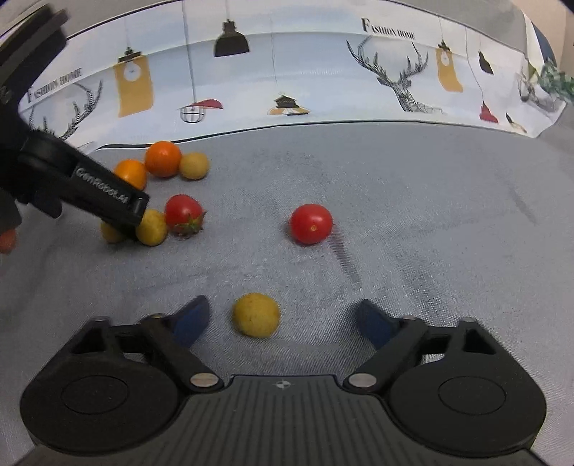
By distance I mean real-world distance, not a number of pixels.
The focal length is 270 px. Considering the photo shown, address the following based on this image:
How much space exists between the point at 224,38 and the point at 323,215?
0.358 metres

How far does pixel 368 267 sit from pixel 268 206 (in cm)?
9.3

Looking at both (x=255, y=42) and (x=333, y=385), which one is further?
(x=255, y=42)

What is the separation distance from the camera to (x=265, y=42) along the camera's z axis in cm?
35.0

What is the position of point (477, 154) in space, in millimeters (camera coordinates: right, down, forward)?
(291, -130, 313)

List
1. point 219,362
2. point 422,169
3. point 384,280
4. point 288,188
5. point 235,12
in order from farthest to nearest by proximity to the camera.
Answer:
point 235,12, point 422,169, point 288,188, point 384,280, point 219,362

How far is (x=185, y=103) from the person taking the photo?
1.142 ft

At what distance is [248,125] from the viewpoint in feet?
1.035

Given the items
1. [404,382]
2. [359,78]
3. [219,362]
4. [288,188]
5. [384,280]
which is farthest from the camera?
[359,78]

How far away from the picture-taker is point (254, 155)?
0.268 m

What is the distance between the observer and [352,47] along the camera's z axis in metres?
0.377

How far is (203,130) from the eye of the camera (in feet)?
0.997

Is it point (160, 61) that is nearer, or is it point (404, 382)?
point (404, 382)

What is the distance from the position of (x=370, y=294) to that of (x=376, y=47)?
1.519 feet

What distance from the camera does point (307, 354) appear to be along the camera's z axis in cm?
13.3

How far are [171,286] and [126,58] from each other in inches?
15.63

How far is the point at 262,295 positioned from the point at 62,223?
219mm

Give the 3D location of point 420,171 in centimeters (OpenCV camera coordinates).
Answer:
(15.0, -7.7, 26.4)

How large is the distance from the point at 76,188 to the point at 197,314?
9.9 centimetres

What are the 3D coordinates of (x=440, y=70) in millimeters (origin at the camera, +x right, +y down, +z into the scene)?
(332, -363, 413)

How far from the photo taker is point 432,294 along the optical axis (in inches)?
6.21

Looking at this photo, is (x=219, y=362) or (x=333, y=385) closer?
(x=333, y=385)

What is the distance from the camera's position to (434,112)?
410mm
